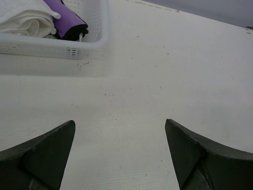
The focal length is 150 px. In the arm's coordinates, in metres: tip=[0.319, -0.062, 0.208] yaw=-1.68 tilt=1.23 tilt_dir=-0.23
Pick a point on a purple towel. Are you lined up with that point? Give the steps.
Purple towel: at (67, 20)
Spot straight below the gripper: (94, 140)
Gap right in the picture ≈ -0.083 m
Gap up in the picture ≈ 0.240 m
Picture right, in the arm's axes = (cos(yaw), sin(yaw)) = (cos(-1.68), sin(-1.68)) = (-0.109, -0.994)
Picture up, in the arm's axes = (-sin(yaw), cos(yaw)) = (0.994, -0.109)
Move = gap right × picture right + gap up × picture up = -0.083 × (-0.109, -0.994) + 0.240 × (0.994, -0.109) = (0.248, 0.056) m
Target = tip + move = (0.319, -0.062) + (0.248, 0.056) = (0.567, -0.006) m
Distance to move = √(0.248² + 0.056²) = 0.254 m
Lined up (within 0.02 m)? 0.254 ≥ 0.02, so no
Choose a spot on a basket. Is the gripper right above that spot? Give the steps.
Basket: at (51, 44)
Spot straight below the gripper: (94, 140)
Gap right in the picture ≈ -0.093 m
Gap up in the picture ≈ 0.140 m
Picture right, in the arm's axes = (cos(yaw), sin(yaw)) = (cos(-1.68), sin(-1.68)) = (-0.109, -0.994)
Picture up, in the arm's axes = (-sin(yaw), cos(yaw)) = (0.994, -0.109)
Move = gap right × picture right + gap up × picture up = -0.093 × (-0.109, -0.994) + 0.140 × (0.994, -0.109) = (0.149, 0.077) m
Target = tip + move = (0.319, -0.062) + (0.149, 0.077) = (0.468, 0.015) m
Distance to move = √(0.149² + 0.077²) = 0.168 m
Lined up (within 0.02 m)? 0.168 ≥ 0.02, so no
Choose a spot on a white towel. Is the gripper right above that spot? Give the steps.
White towel: at (23, 18)
Spot straight below the gripper: (94, 140)
Gap right in the picture ≈ -0.147 m
Gap up in the picture ≈ 0.190 m
Picture right, in the arm's axes = (cos(yaw), sin(yaw)) = (cos(-1.68), sin(-1.68)) = (-0.109, -0.994)
Picture up, in the arm's axes = (-sin(yaw), cos(yaw)) = (0.994, -0.109)
Move = gap right × picture right + gap up × picture up = -0.147 × (-0.109, -0.994) + 0.190 × (0.994, -0.109) = (0.205, 0.125) m
Target = tip + move = (0.319, -0.062) + (0.205, 0.125) = (0.524, 0.063) m
Distance to move = √(0.205² + 0.125²) = 0.240 m
Lined up (within 0.02 m)? 0.240 ≥ 0.02, so no
